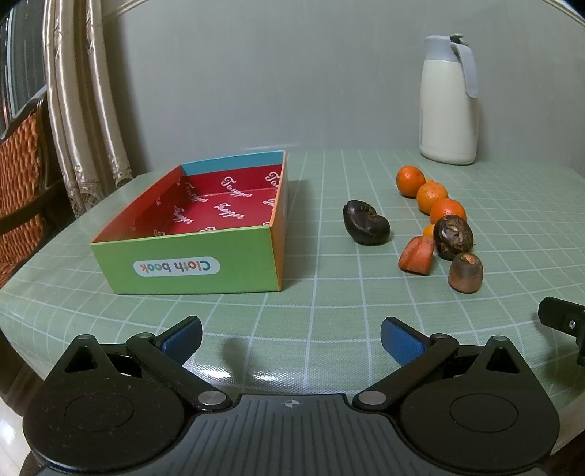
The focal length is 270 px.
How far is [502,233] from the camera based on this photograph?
255 millimetres

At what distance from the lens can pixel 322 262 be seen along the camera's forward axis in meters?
0.251

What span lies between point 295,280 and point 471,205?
27.8 centimetres

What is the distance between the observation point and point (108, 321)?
0.199m

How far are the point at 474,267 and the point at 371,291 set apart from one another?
0.087 metres

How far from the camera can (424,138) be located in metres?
0.496

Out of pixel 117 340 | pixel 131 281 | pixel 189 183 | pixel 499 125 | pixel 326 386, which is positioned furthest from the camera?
pixel 499 125

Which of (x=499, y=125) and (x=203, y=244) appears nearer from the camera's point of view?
(x=203, y=244)

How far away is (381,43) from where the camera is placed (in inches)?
18.44

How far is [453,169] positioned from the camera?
1.484 ft

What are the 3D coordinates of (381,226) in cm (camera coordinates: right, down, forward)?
(8.8, -2.6, 25.8)

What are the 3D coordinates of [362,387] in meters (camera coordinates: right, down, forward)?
(0.040, 0.077, 0.141)

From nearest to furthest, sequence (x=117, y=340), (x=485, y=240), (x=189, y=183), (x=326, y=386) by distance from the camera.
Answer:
1. (x=326, y=386)
2. (x=117, y=340)
3. (x=485, y=240)
4. (x=189, y=183)

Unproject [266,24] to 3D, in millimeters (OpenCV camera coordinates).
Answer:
(-60, -541, 479)

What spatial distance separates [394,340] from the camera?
118 mm

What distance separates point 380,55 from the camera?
48.4 centimetres

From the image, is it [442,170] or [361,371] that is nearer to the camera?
[361,371]

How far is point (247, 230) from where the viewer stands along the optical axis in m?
0.186

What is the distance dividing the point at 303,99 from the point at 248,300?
54.3 centimetres

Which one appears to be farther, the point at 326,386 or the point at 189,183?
the point at 189,183

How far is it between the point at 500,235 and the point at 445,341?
0.255m

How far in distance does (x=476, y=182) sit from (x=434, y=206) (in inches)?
8.76

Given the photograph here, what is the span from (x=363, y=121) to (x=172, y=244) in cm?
55.9
